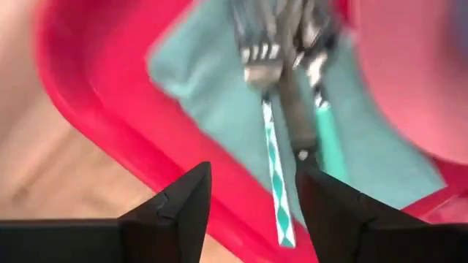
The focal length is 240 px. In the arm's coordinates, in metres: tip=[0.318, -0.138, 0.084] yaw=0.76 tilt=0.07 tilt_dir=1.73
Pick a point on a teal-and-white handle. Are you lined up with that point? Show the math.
Teal-and-white handle: at (281, 207)
Where the gripper would land: (245, 130)
Offset right in the picture ≈ 0.031 m
Offset up in the picture ≈ -0.070 m
Picture right, in the arm's axes = (cos(yaw), sin(yaw)) = (cos(0.76), sin(0.76)) = (0.725, 0.689)
Picture up, in the arm's axes = (-sin(yaw), cos(yaw)) = (-0.689, 0.725)
Move = offset right × picture right + offset up × picture up = 0.031 × (0.725, 0.689) + (-0.070) × (-0.689, 0.725) = (0.071, -0.029) m
New position = tip + move = (0.318, -0.138) + (0.071, -0.029) = (0.389, -0.167) m
Distance to move = √(0.071² + (-0.029)²) = 0.077 m
Lined up (within 0.02 m)? 0.077 ≥ 0.02, so no
